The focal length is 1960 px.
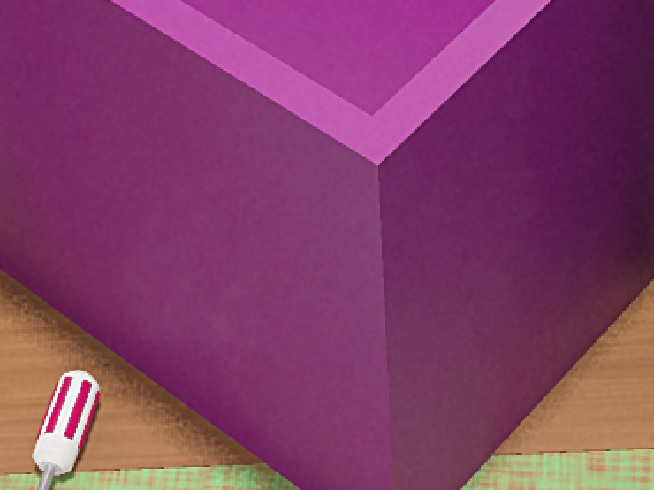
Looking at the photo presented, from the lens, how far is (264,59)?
0.546 m

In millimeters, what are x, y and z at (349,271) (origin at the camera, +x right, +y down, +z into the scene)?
(6, 8, 573)

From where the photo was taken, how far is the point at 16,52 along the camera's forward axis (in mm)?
632

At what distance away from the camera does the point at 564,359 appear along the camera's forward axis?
729mm

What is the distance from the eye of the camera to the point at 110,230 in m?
0.677

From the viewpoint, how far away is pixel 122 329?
73.2cm

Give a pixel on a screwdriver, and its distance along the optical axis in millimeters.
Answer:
(60, 441), 713 millimeters

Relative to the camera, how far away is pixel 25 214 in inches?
28.47

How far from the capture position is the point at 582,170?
64.2 cm

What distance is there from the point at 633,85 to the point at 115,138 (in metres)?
0.168

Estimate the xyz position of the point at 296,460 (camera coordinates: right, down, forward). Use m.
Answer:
(-0.011, 0.077, 0.700)

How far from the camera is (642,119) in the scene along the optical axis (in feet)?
2.170
